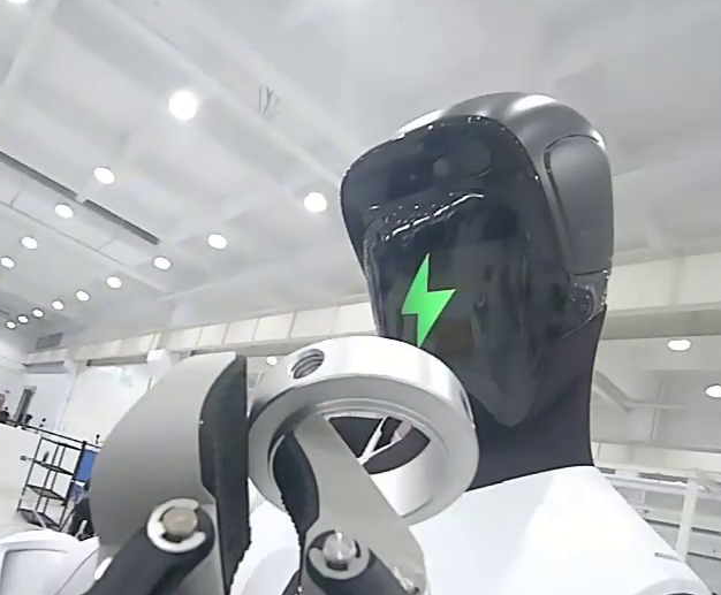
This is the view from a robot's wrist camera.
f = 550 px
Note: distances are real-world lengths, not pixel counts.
Query: how far is it point (576, 445) to point (259, 161)
Result: Close to 674 cm.
Query: how far is it point (295, 185) to point (265, 104)
Result: Close to 121 cm.
Query: how far is it point (579, 320) to point (697, 216)
Result: Close to 687 cm.
